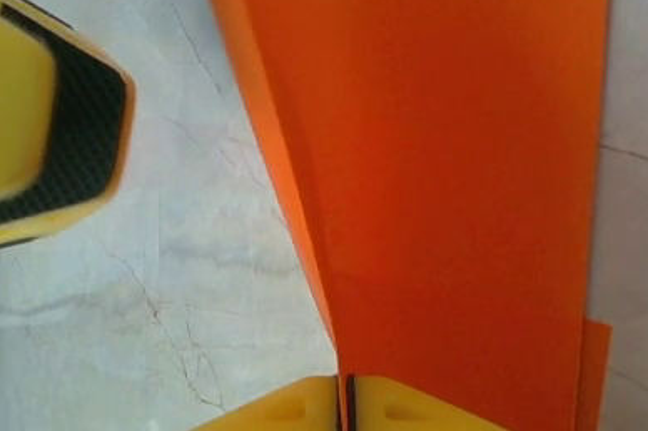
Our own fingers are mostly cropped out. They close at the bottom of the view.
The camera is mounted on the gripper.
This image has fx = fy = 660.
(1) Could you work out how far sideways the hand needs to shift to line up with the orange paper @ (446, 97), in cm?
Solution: right: 1.6cm
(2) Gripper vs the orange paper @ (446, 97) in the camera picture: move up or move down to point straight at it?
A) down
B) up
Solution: B
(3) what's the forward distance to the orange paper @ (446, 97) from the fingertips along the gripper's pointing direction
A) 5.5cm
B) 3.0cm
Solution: B
